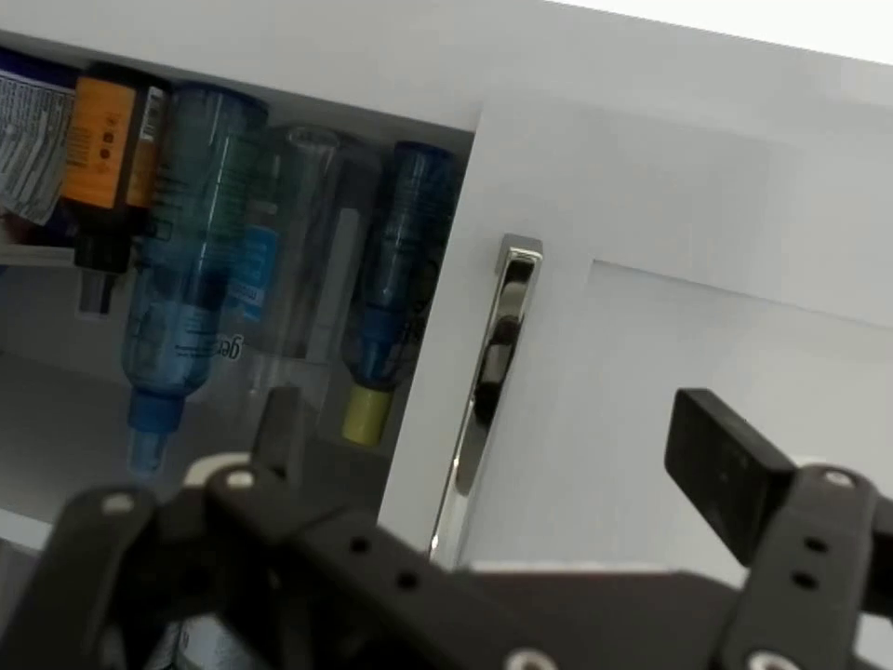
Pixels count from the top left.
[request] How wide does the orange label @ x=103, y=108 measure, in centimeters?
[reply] approximately 2.8 cm
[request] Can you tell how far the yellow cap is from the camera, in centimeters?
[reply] approximately 40.5 cm
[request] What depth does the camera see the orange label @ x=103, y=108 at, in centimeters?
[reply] approximately 32.1 cm
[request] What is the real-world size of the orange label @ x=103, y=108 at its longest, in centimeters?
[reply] approximately 5.7 cm
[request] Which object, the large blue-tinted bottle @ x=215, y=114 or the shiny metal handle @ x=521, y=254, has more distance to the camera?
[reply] the large blue-tinted bottle
